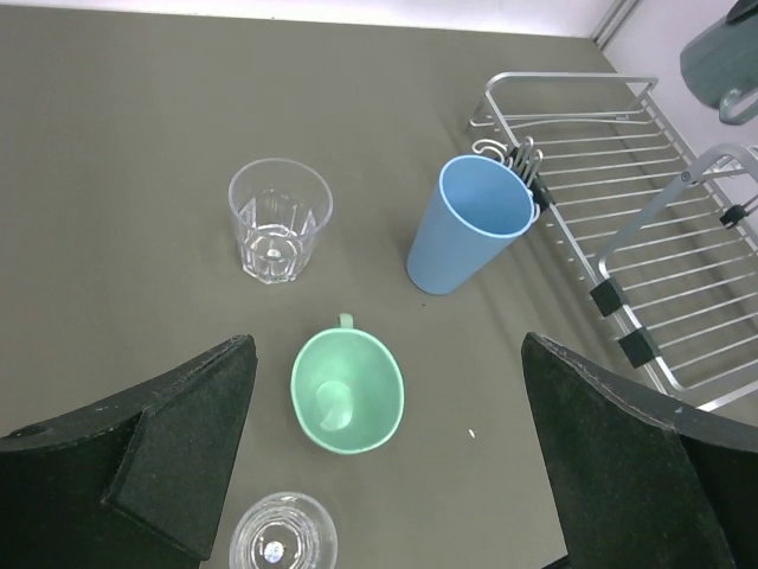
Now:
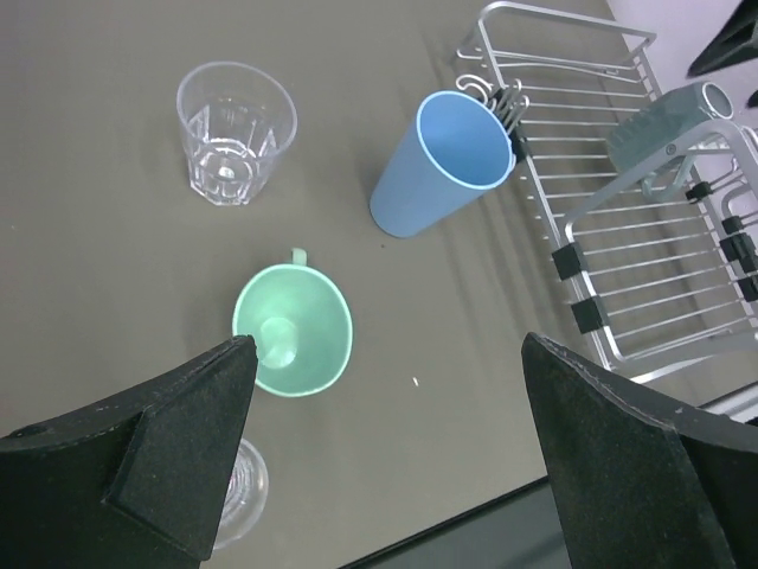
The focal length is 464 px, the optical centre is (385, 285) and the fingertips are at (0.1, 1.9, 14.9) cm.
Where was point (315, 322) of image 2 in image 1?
[367, 381]
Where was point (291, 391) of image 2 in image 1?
[350, 449]
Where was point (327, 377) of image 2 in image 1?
[383, 433]
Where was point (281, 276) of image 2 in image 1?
[331, 341]
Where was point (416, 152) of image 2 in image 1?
[442, 212]
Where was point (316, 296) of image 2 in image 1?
[366, 357]
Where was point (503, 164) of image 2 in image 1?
[527, 212]
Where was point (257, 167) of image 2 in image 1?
[300, 245]
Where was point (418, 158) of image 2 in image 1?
[445, 217]
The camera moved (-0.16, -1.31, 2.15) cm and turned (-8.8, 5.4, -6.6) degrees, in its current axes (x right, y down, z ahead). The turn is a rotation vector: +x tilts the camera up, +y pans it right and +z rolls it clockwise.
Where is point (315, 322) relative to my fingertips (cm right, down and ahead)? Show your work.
Same point in image 1: (367, 381)
Lens distortion: small
With the camera's turn undone = (367, 381) rotated by (8.8, -5.4, 6.6) degrees = (317, 304)
Disparity in y = 304 - 322 = -18 px
Pixels from centre = 304 - 285 = 19 px
Depth = (focal length * move down - pixels from centre * move ahead) / disparity = (464 * (-1.31) - 19 * 2.15) / (-18) = (-607.84 - 40.85) / (-18) = -648.69 / (-18) = 36.0 cm
Right of the camera = (x - centre x) * depth / focal length = (315 - 385) * 36.0 / 464 = -5.4 cm
Down from the camera = (y - centre y) * depth / focal length = (322 - 285) * 36.0 / 464 = 2.9 cm
Offset = (right, down, depth) - fingertips = (-5.4, 2.9, 36.0) - (0.1, 1.9, 14.9) = (-5.5, 1.0, 21.1) cm
Between the fingers? no
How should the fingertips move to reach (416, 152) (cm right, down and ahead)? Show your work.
Same point in image 1: (442, 212)
Lens distortion: small, but the parallax is too slight for a reliable depth
Depth by eye ~ 34.5 cm
Right of the camera = (x - centre x) * depth / focal length = (416 - 385) * 34.5 / 464 = 2.3 cm
Down from the camera = (y - centre y) * depth / focal length = (152 - 285) * 34.5 / 464 = -9.9 cm
Offset = (right, down, depth) - fingertips = (2.3, -9.9, 34.5) - (0.1, 1.9, 14.9) = (2.2, -11.8, 19.6) cm
Between the fingers? no
